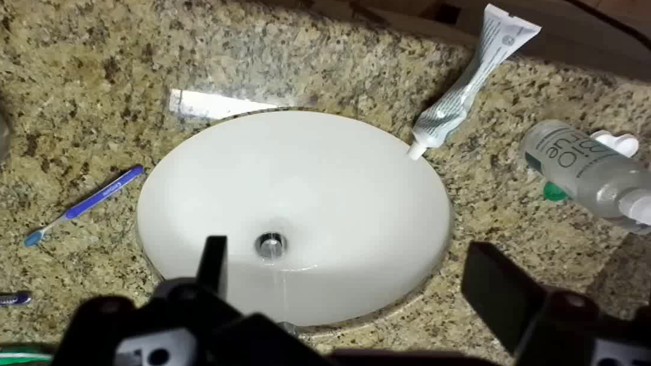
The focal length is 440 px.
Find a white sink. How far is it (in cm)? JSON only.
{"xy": [294, 167], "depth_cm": 52.0}
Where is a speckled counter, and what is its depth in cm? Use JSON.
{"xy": [84, 59], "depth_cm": 44.6}
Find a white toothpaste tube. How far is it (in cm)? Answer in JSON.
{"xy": [468, 86], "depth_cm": 44.8}
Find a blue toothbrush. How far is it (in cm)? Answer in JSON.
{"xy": [103, 193], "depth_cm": 51.0}
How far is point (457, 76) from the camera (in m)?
0.469
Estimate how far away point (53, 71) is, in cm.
45.1
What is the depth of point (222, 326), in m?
0.096
